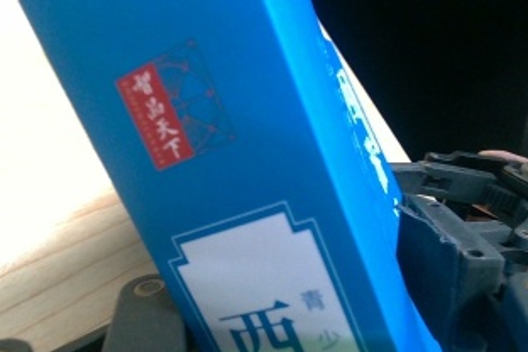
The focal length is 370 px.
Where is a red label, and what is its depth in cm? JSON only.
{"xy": [143, 88], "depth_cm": 5.4}
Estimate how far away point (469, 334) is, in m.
0.08
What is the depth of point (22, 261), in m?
0.11
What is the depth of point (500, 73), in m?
0.95
